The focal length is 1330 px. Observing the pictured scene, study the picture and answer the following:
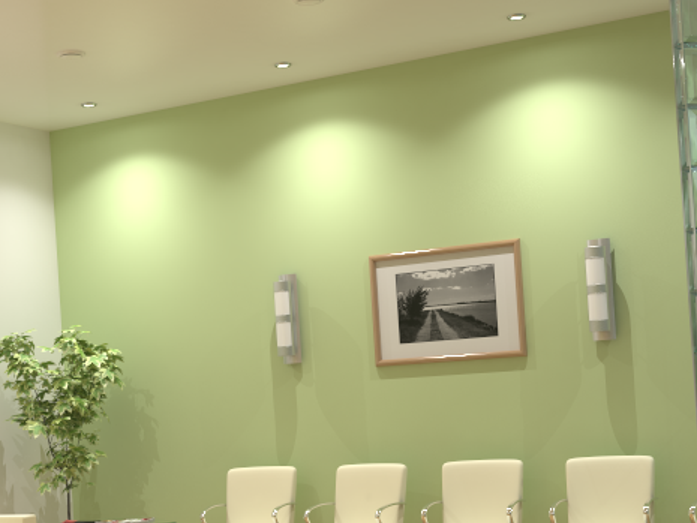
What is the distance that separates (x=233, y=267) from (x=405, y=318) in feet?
4.32

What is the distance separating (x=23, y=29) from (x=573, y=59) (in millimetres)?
3120

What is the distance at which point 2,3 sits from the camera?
660cm

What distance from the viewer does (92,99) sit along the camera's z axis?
8778mm

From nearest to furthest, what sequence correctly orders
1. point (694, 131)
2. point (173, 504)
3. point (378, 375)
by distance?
point (694, 131), point (378, 375), point (173, 504)

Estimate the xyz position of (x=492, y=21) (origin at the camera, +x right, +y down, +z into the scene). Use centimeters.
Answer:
(80, -133, 761)

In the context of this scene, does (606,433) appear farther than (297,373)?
No

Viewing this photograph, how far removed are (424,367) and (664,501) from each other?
165 centimetres

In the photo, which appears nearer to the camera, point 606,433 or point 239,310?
point 606,433

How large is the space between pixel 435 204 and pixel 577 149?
3.07ft

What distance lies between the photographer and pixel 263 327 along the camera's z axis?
876 cm

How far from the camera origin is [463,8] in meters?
7.30

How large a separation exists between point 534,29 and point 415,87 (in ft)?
2.83

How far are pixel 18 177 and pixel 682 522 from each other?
16.5 feet

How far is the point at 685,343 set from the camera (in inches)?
295

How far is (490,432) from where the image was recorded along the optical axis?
7982 mm

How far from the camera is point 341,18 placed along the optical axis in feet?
24.0

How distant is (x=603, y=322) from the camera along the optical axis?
757cm

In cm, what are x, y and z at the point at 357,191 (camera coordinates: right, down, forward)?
(5, -44, 850)

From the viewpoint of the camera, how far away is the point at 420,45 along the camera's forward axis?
8.02m

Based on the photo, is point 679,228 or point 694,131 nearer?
point 694,131

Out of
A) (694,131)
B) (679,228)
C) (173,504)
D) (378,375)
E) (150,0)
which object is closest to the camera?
(694,131)

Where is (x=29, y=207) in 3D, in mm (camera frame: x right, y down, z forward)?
(-2259, -380, 9389)
